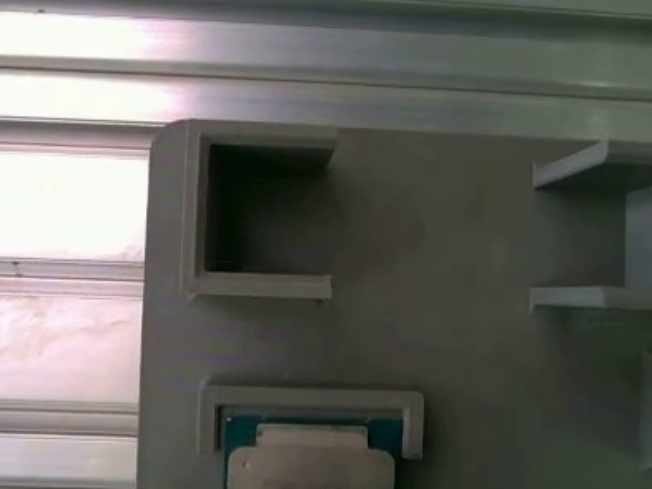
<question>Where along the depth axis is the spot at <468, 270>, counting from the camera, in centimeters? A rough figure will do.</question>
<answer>That's 19 centimeters.</answer>
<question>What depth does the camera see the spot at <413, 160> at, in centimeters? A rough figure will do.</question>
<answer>Approximately 19 centimeters.</answer>
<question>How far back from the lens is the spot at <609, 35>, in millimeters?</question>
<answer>Its depth is about 204 millimeters.</answer>
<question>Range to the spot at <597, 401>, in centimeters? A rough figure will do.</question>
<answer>It's about 19 centimeters away.</answer>
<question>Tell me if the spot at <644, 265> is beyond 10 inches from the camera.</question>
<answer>no</answer>
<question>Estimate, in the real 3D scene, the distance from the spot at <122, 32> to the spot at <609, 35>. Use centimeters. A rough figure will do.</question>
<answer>Just about 14 centimeters.</answer>
